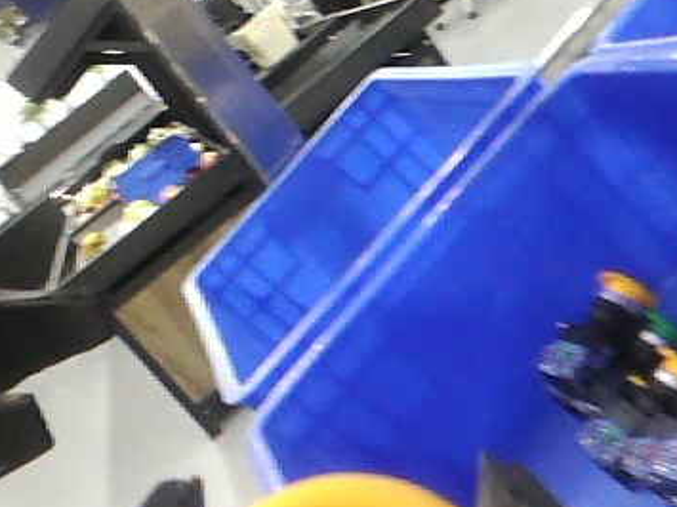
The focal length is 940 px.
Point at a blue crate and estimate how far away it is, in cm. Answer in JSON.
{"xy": [412, 126], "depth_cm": 103.4}
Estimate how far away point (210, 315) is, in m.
0.880
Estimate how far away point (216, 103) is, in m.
1.024
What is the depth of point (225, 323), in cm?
93.4
